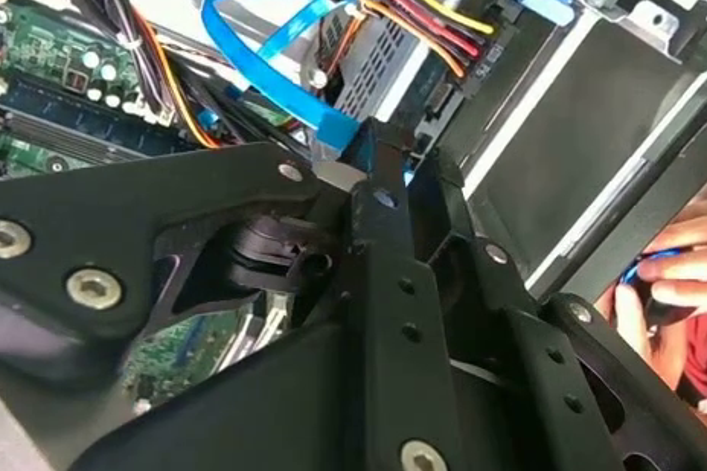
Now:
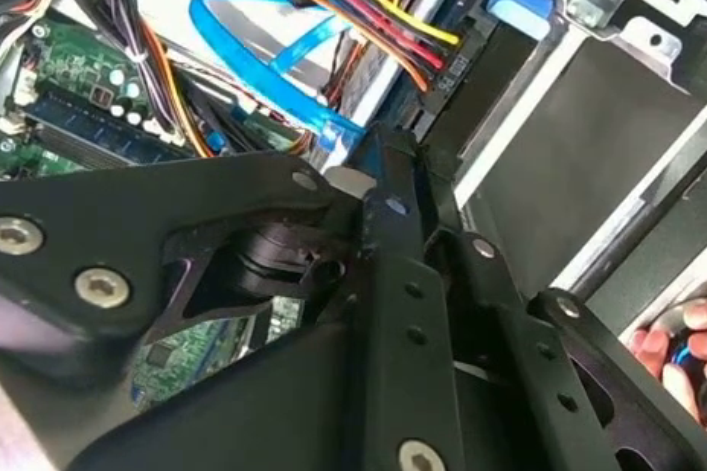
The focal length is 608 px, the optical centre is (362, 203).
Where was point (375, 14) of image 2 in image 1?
[413, 6]
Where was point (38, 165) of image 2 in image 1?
[9, 155]
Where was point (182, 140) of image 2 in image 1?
[169, 121]
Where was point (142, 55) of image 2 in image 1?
[136, 42]
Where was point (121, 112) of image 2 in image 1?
[98, 95]
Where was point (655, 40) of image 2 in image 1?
[657, 19]
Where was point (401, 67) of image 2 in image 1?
[434, 55]
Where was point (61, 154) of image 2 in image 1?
[32, 142]
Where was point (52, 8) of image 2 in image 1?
out of view
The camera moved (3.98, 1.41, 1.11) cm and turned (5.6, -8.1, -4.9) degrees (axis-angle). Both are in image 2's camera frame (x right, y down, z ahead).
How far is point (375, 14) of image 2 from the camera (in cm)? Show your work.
In image 1: (413, 6)
Lens distortion: small
Corrected for the turn = (413, 6) rotated by (-5.6, 8.1, 4.9) degrees = (513, 75)
Disparity in x = 513 - 375 = 138 px
Pixels from centre = 513 - 362 = 151 px
Depth = (focal length * move right - pixels from centre * move ahead) / disparity = (608 * 3.98 - 151 * 1.11) / 138 = (2419.84 - 167.61) / 138 = 2252.23 / 138 = 16.3 cm
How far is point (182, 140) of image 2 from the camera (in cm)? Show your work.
In image 1: (169, 121)
Lens distortion: small
Corrected for the turn = (169, 121) rotated by (-5.6, 8.1, 4.9) degrees = (266, 171)
Disparity in x = 266 - 182 = 84 px
Pixels from centre = 266 - 362 = -96 px
Depth = (focal length * move right - pixels from centre * move ahead) / disparity = (608 * 3.98 - (-96) * 1.11) / 84 = (2419.84 - (-106.56)) / 84 = 2526.4 / 84 = 30.1 cm
